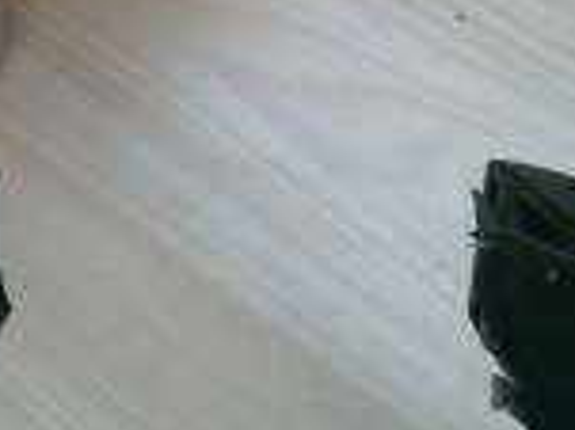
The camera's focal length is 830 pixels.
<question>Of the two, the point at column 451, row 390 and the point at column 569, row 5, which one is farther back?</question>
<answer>the point at column 569, row 5</answer>
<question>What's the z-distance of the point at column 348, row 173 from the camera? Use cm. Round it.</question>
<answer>24 cm</answer>
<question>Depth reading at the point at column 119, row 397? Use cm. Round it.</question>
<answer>21 cm</answer>
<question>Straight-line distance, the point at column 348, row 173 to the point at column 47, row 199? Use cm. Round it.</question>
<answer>8 cm</answer>
